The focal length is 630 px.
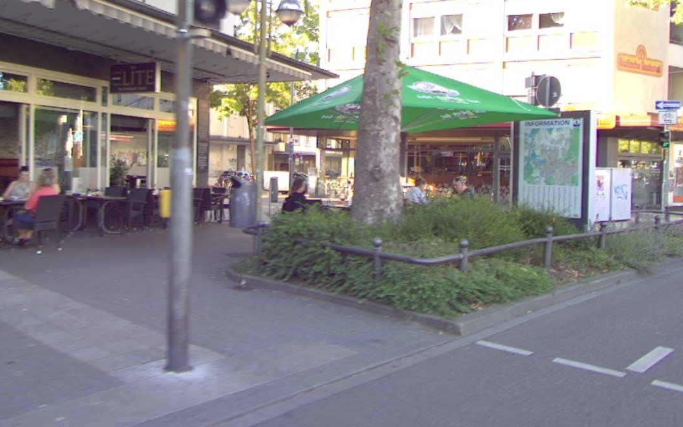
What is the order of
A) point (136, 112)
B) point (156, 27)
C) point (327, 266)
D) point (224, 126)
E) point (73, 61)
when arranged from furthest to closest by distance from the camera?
point (224, 126) → point (136, 112) → point (73, 61) → point (156, 27) → point (327, 266)

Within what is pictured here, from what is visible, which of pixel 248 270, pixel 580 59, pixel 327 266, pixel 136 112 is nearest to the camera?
pixel 327 266

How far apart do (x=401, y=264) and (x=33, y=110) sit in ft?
26.3

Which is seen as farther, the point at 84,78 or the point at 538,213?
the point at 84,78

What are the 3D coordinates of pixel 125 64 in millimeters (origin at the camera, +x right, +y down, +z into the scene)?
(-4450, -2946, 12505)

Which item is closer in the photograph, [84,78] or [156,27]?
[156,27]

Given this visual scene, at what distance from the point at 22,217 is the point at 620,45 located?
2475 centimetres

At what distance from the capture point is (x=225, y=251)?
1017 cm

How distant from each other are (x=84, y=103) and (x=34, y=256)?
4547 mm

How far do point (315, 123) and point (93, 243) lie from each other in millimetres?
5307

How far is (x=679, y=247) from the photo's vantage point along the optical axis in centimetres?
1112

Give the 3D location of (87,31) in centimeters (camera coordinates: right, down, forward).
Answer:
(-452, -312, 1070)

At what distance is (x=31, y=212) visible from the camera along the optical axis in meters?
9.10

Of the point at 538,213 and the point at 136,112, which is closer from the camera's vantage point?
the point at 538,213

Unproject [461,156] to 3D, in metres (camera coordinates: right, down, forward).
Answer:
(6.90, -3.24, 38.20)

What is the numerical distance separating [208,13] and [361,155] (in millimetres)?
4839

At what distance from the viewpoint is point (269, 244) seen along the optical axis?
7.68m

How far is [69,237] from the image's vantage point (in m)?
10.8

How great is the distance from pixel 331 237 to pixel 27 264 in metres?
4.12

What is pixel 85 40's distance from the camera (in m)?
11.1

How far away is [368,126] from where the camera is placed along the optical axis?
8.83 metres

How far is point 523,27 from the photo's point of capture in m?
28.1

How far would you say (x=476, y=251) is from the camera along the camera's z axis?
7031 mm
